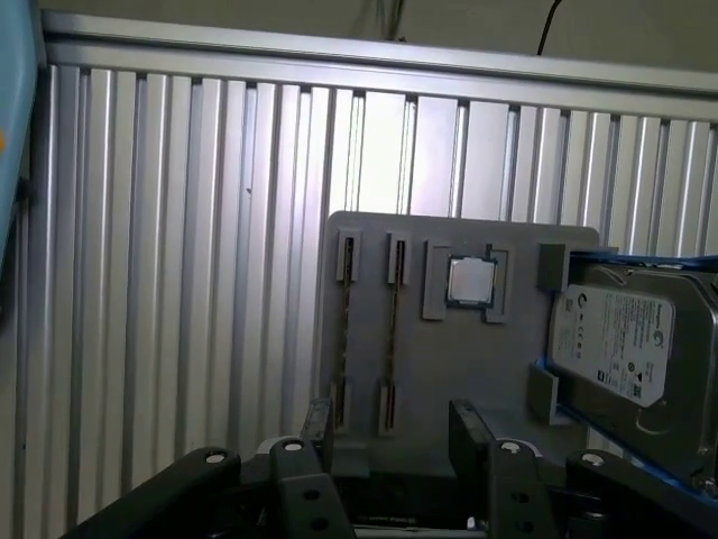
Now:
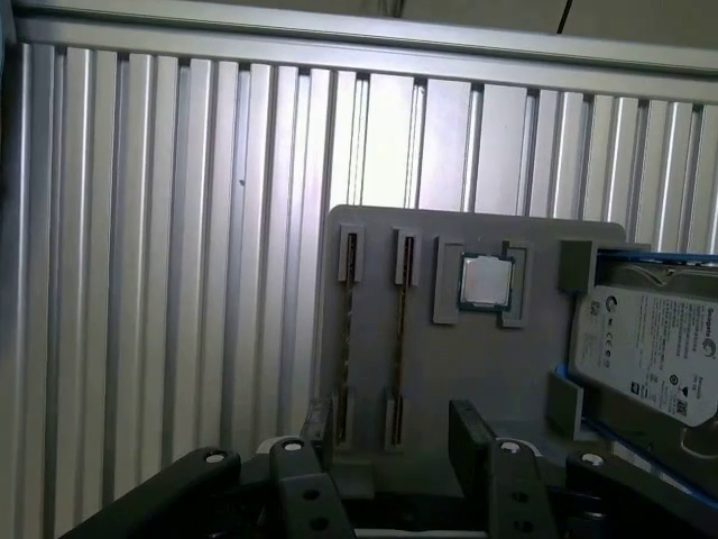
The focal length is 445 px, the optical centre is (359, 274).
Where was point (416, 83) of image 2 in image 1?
[408, 100]
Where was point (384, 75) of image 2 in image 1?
[378, 93]
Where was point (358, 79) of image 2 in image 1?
[355, 96]
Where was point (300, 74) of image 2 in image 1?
[301, 92]
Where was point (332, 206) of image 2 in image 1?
[331, 212]
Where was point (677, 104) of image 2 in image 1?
[646, 119]
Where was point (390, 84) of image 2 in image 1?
[384, 101]
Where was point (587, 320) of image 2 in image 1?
[562, 316]
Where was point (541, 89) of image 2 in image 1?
[522, 105]
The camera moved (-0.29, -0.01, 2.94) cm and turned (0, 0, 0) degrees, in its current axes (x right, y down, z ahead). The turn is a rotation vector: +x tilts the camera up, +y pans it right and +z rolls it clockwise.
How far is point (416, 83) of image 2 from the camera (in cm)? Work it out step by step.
Same point in image 1: (408, 100)
Lens distortion: small
Without the rotation = (408, 100) rotated by (0, 0, 0) degrees = (408, 100)
Shift in y = 100 − 83 = 17 px
Pixels from centre = 100 − 274 = -174 px
Depth = (focal length × move down − pixels from centre × move ahead) / shift = (445 × (-0.01) − (-174) × 2.94) / 17 = (-4.45 − (-511.56)) / 17 = 507.11 / 17 = 29.8 cm
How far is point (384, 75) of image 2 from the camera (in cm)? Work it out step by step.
Same point in image 1: (378, 93)
Lens distortion: small
Without the rotation = (378, 93) rotated by (0, 0, 0) degrees = (378, 93)
Shift in y = 93 − 75 = 18 px
Pixels from centre = 93 − 274 = -181 px
Depth = (focal length × move down − pixels from centre × move ahead) / shift = (445 × (-0.01) − (-181) × 2.94) / 18 = (-4.45 − (-532.14)) / 18 = 527.69 / 18 = 29.3 cm
